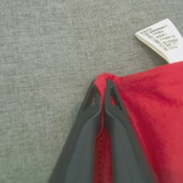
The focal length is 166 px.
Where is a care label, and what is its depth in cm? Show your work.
Position in the image: (165, 41)
Edge pixels: (151, 25), (175, 62)
Apparent size = √((175 - 151)² + (62 - 25)²) = 44 px
True size ≈ 2.7 cm
Distance = focal length × true size / apparent size = 166 × 2.7 / 44 = 10.2 cm
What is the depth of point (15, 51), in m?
0.092
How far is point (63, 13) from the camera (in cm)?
10.1
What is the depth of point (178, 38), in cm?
9.9
